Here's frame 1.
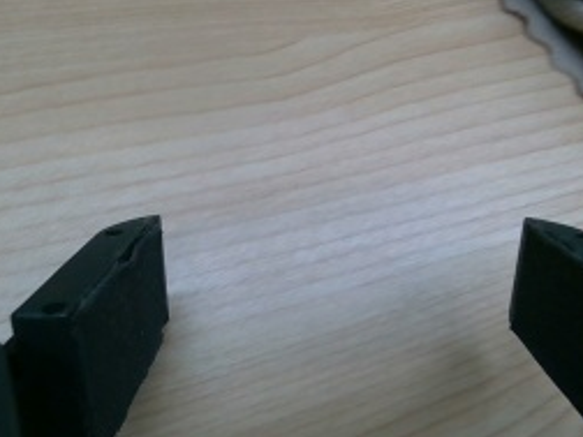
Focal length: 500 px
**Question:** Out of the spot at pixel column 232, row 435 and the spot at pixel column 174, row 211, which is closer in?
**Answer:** The spot at pixel column 232, row 435

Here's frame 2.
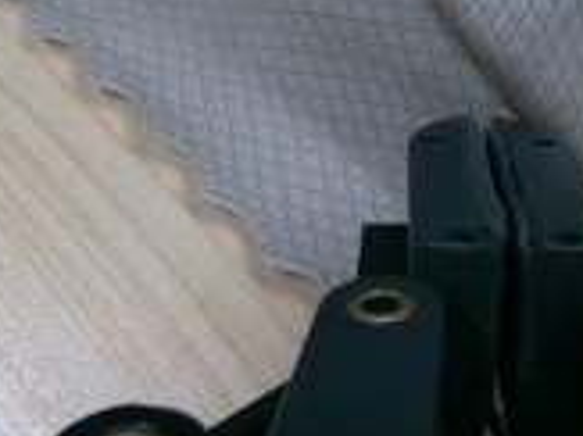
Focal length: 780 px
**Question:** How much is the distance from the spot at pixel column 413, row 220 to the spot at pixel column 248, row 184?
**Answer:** 3.6 centimetres

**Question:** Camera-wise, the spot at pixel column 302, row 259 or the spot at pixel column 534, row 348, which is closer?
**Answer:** The spot at pixel column 534, row 348

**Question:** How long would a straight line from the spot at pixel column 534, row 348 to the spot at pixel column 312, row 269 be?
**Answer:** 3.6 centimetres

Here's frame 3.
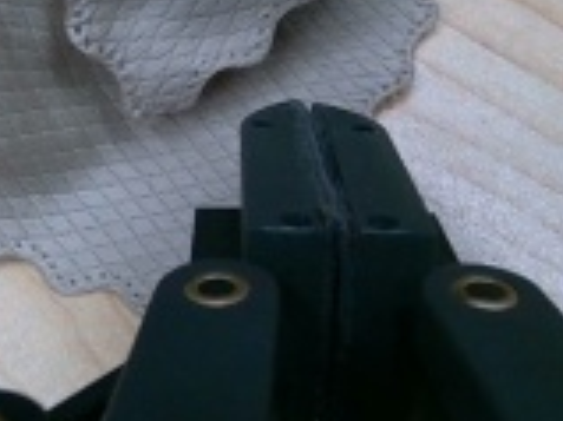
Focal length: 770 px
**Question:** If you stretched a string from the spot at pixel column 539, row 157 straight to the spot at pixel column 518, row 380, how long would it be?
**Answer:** 6.2 centimetres

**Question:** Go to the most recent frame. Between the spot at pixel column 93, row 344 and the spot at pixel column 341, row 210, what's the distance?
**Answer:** 4.6 centimetres

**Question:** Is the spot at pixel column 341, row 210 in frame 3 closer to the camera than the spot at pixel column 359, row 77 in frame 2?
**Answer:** Yes

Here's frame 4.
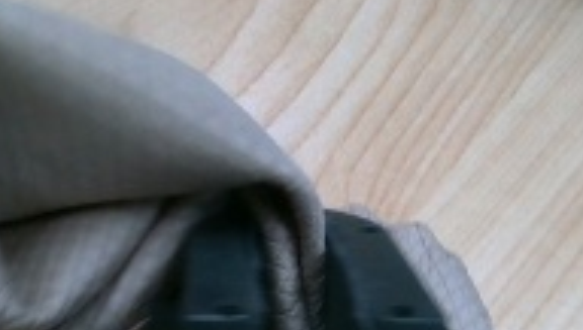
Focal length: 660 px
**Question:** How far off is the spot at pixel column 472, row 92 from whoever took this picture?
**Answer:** 18.5 centimetres

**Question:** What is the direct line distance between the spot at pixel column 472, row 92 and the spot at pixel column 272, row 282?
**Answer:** 10.8 centimetres

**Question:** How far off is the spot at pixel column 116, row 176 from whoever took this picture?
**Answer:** 9.1 centimetres

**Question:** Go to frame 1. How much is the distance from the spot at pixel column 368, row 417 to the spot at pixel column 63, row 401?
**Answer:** 5.8 centimetres

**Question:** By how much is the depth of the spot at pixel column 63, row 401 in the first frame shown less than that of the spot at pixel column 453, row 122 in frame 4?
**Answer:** 11.3 centimetres

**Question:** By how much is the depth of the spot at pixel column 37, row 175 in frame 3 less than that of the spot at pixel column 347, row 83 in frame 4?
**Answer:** 5.8 centimetres

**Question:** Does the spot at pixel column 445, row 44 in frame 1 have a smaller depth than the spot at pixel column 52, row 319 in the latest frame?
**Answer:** No

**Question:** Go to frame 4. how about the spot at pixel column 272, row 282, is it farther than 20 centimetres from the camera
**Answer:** No

